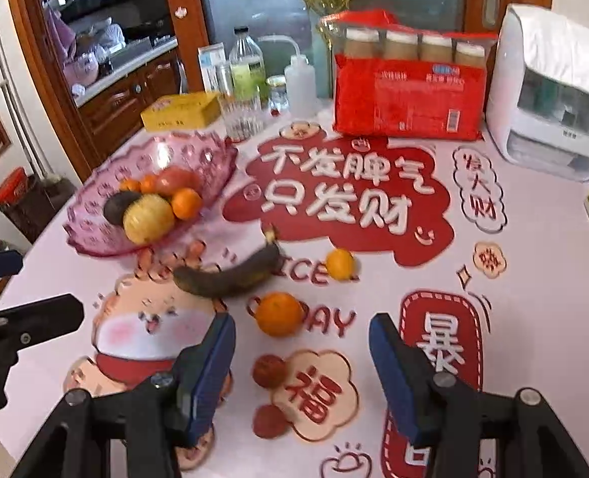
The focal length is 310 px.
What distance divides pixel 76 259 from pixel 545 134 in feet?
2.644

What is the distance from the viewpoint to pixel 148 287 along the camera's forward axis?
35.8cm

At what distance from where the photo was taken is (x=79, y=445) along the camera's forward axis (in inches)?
1.80

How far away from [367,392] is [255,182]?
344 mm

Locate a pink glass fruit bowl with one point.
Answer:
(210, 154)

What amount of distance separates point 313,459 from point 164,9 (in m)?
2.476

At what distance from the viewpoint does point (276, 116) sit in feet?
2.050

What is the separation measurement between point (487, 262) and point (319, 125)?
1.320 ft

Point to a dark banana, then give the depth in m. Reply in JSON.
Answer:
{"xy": [230, 277], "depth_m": 0.324}

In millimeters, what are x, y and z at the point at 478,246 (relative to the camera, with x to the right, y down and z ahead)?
(240, 9, 351)

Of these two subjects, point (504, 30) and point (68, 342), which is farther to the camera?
point (504, 30)

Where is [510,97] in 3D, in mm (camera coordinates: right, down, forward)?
(363, -239, 385)

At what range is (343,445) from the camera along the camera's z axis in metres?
0.225

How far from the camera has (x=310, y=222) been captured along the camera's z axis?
15.95 inches

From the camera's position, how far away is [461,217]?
1.267 feet

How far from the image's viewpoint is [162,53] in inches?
58.83

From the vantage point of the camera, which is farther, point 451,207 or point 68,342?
point 451,207

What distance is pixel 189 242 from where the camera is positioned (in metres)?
0.402

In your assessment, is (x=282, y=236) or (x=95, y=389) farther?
(x=282, y=236)
